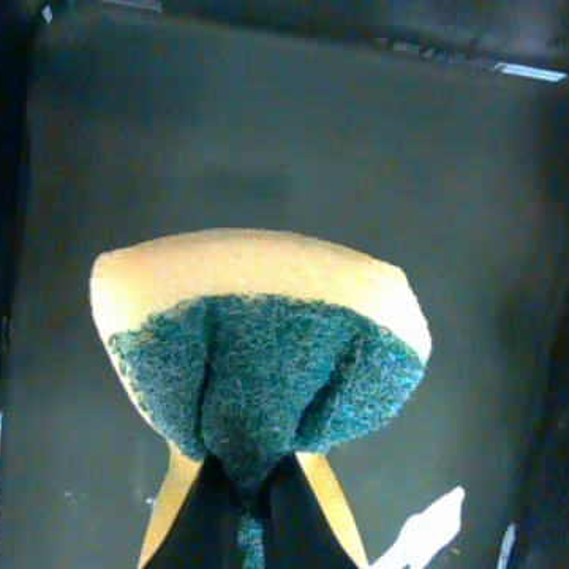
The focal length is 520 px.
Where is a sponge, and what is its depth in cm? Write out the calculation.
Location: (263, 324)
Opposite edges: (131, 395), (409, 397)
Size in pixels = √((409 - 131)² + (397 - 395)²) = 278 px
Actual size ≈ 4.6 cm
Depth = focal length × actual size / size in pixels = 520 × 4.6 / 278 = 8.6 cm
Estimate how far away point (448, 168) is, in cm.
16.0
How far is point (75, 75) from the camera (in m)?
0.152
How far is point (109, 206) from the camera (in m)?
0.158
